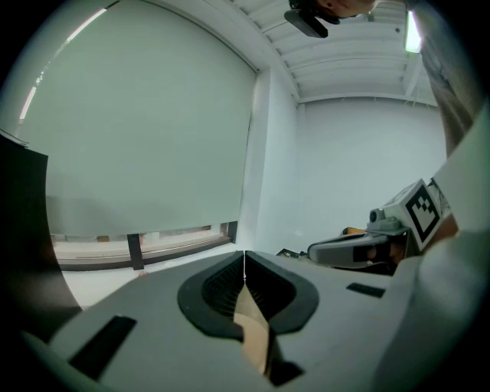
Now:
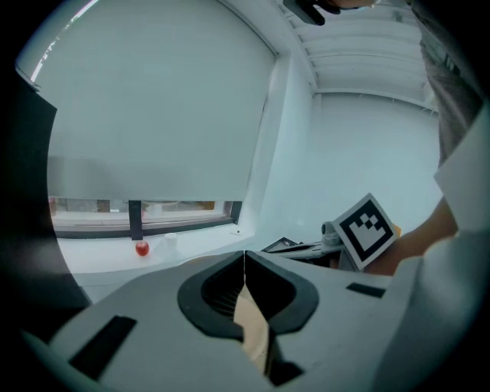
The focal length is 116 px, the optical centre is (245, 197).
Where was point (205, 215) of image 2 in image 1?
[203, 237]
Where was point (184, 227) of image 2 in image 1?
[182, 253]
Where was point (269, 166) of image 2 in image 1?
[260, 184]
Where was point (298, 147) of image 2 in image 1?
[287, 160]
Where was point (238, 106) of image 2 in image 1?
[223, 130]
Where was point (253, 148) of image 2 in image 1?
[243, 167]
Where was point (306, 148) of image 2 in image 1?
[295, 158]
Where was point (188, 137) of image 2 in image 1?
[177, 168]
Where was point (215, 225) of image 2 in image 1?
[213, 247]
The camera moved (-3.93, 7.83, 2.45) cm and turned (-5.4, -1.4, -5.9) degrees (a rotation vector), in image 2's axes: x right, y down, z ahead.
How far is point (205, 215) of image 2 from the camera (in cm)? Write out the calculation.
Match in image 1: (203, 237)
Lens distortion: small
With the camera's turn undone = (203, 237) rotated by (5.4, 1.4, 5.9) degrees = (204, 221)
Disparity in y = 221 - 215 = 6 px, too small to triangulate
Estimated depth ≈ 113.6 cm
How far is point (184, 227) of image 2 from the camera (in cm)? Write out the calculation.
Match in image 1: (182, 253)
Lens distortion: too large to triangulate
Estimated depth ≈ 84.0 cm
